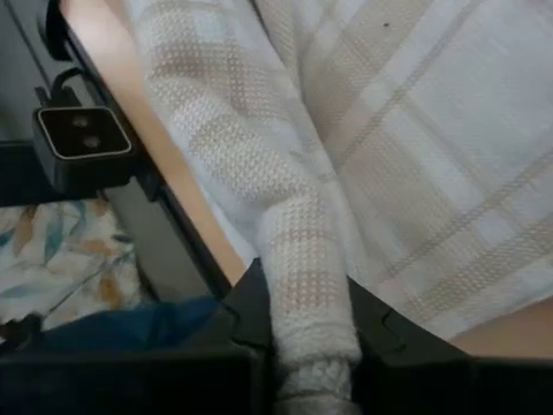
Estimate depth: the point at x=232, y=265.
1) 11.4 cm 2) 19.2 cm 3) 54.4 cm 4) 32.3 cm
2) 19.2 cm
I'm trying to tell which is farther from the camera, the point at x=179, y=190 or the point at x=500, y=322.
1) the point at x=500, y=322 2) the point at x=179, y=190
2) the point at x=179, y=190
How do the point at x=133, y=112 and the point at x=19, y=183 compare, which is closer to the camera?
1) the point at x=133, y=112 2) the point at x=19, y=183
1) the point at x=133, y=112
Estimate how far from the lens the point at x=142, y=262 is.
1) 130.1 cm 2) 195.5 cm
2) 195.5 cm
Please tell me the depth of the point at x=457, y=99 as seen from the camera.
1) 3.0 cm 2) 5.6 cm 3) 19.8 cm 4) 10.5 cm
4) 10.5 cm
